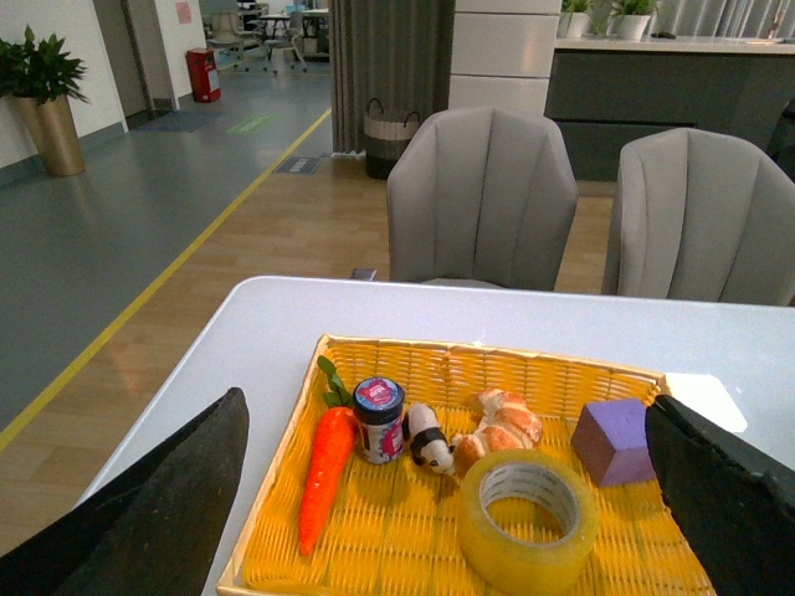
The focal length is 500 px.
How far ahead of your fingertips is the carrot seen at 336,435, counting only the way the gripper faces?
Roughly 27.5cm.
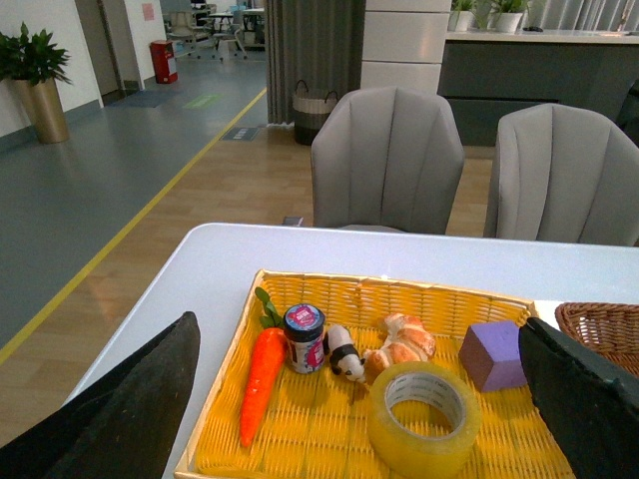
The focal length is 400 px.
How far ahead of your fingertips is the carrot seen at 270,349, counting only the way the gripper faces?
Roughly 27.5cm.
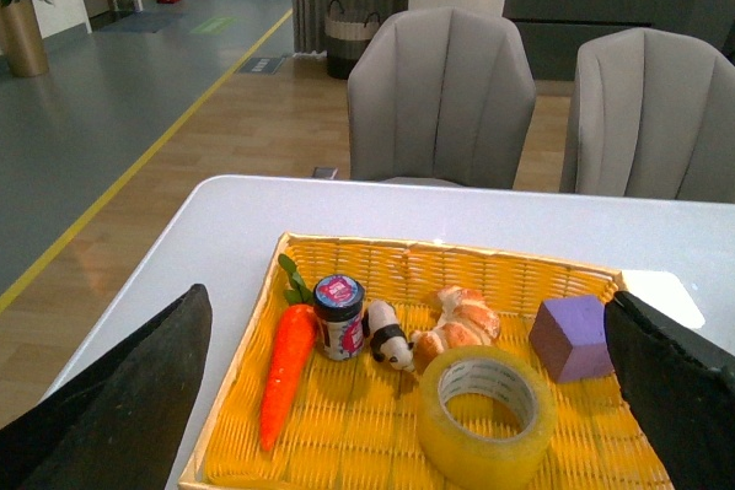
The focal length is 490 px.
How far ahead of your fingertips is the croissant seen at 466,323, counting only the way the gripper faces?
Roughly 28.2cm.
